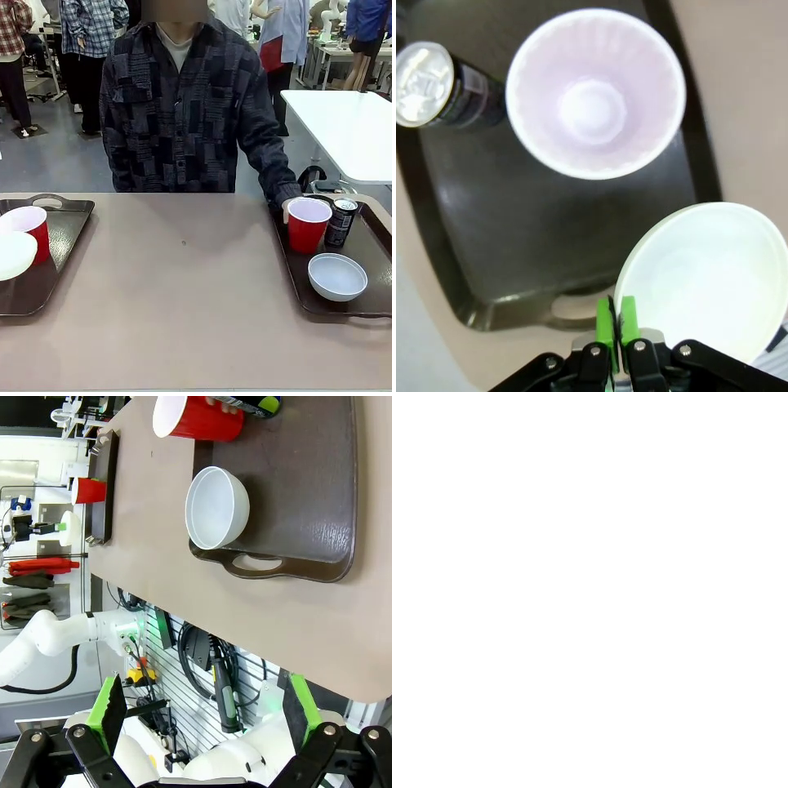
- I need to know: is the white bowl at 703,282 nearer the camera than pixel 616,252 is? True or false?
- True.
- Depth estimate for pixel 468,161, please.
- 10.4in.
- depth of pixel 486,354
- 11.8in.
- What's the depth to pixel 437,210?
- 10.7in.
